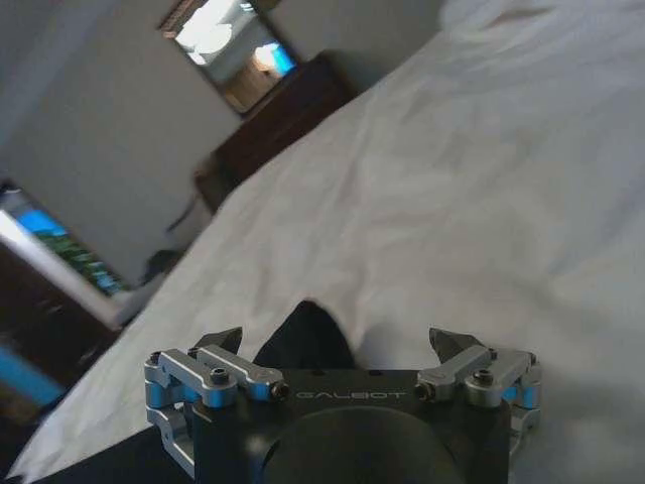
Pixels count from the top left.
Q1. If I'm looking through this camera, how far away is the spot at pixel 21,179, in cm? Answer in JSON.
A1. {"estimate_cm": 390}

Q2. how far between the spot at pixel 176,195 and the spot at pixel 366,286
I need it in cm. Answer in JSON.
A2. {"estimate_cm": 378}

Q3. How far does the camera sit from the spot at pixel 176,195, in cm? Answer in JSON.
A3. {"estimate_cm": 380}

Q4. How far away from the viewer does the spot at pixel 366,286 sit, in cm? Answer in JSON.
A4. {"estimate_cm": 32}

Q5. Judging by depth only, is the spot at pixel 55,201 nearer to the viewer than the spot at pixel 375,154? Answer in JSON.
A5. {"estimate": false}

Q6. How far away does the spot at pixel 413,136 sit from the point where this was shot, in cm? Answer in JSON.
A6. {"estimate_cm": 50}

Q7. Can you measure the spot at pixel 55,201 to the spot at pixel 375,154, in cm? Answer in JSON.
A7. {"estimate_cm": 438}

